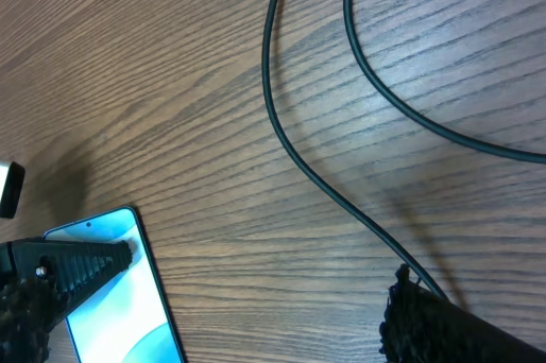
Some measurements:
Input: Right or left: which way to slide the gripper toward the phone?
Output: The phone? left.
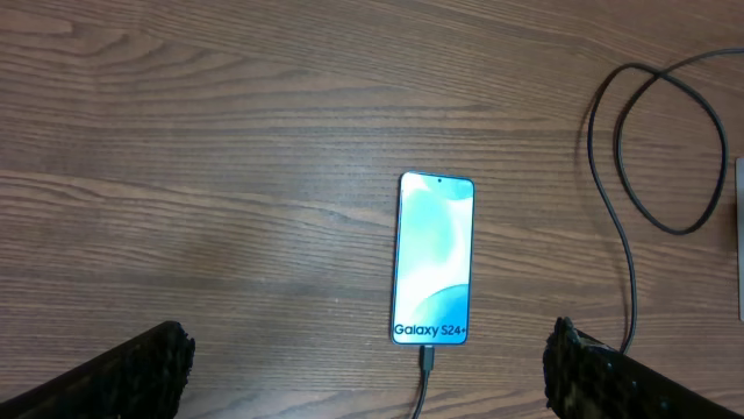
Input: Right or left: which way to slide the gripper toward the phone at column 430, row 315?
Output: The phone? right.
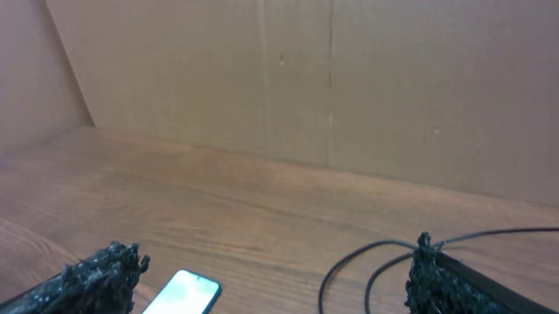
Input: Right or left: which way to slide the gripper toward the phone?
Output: The phone? left.
